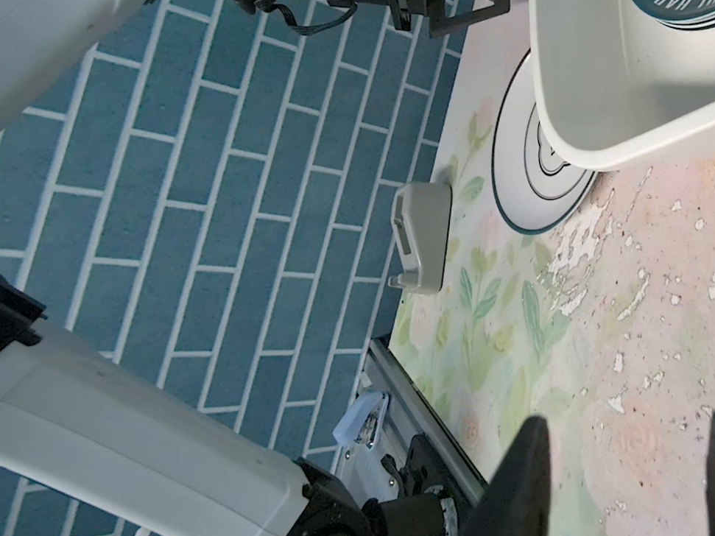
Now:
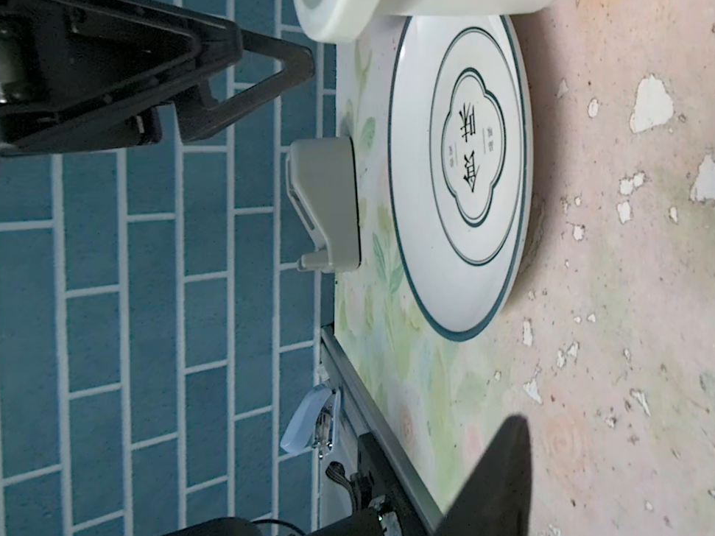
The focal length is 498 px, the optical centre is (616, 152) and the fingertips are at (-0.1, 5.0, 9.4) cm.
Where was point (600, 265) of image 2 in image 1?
[689, 323]
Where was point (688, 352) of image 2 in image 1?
out of view
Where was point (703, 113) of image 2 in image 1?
out of view
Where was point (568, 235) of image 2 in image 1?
[666, 300]
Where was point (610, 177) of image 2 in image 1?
[705, 269]
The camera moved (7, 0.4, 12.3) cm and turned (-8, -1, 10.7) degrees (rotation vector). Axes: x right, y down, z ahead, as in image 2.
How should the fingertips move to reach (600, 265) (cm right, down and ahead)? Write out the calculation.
Match in image 1: (689, 323)
Lens distortion: small
With the camera's turn undone = (689, 323) rotated by (8, 1, -10.7) degrees = (718, 233)
Disparity in x = 718 - 600 = 118 px
Pixels from centre = 718 - 616 = 102 px
Depth = (focal length × move right - pixels from centre × move ahead) / disparity = (498 × 7 - 102 × 12.3) / 118 = (3486 - 1254.6) / 118 = 2231.4 / 118 = 18.9 cm
Right of the camera ≈ -0.6 cm
Down from the camera ≈ 4.0 cm
Offset = (right, down, depth) - fingertips = (-0.6, 4.0, 18.9) - (-0.1, 5.0, 9.4) = (-0.5, -1.0, 9.5) cm
Between the fingers? no
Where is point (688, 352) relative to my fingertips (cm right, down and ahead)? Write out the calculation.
Match in image 1: out of view, so can't triangulate
Depth by eye ≈ 15.9 cm
Right of the camera ≈ 2.3 cm
Down from the camera ≈ 5.9 cm
Offset = (right, down, depth) - fingertips = (2.3, 5.9, 15.9) - (-0.1, 5.0, 9.4) = (2.4, 0.9, 6.5) cm
Between the fingers? no
